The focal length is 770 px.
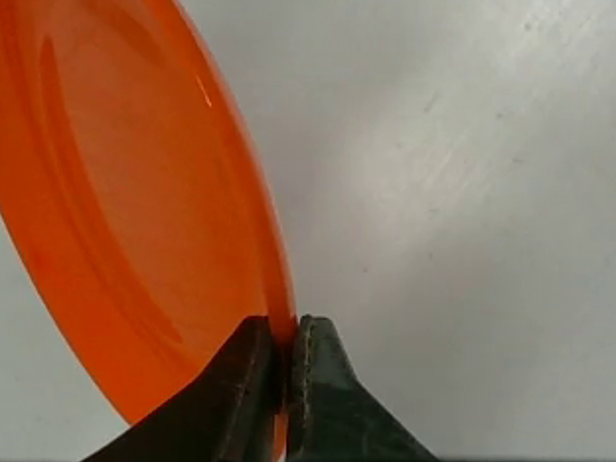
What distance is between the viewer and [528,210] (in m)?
0.330

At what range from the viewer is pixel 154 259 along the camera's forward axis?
0.188 meters

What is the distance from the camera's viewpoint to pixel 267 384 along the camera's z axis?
0.406 ft

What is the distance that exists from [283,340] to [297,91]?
0.745 feet

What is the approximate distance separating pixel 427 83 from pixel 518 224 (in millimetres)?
72

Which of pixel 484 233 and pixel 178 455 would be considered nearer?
pixel 178 455

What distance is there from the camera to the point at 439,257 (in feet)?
1.102

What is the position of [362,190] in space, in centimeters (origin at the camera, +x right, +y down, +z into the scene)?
(2.4, -1.8, 34.1)

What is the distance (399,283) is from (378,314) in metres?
0.017

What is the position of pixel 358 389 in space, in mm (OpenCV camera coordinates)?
(7, 22, 104)

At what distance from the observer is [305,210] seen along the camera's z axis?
0.345 meters

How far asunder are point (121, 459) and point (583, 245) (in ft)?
0.925

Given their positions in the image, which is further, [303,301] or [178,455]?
[303,301]

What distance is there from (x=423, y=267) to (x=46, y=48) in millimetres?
202

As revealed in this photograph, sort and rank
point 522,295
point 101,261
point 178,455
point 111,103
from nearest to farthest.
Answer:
1. point 178,455
2. point 111,103
3. point 101,261
4. point 522,295

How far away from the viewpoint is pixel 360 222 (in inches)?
13.44

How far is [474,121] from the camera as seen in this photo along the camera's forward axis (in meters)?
0.334

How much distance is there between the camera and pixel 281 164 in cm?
34.7

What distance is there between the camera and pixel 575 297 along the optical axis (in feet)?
1.072

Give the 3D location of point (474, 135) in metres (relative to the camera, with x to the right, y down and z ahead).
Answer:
(0.072, -0.041, 0.334)

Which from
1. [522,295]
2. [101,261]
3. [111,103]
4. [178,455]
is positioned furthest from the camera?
[522,295]

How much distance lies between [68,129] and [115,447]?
11.8cm

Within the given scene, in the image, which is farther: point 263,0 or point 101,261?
point 263,0
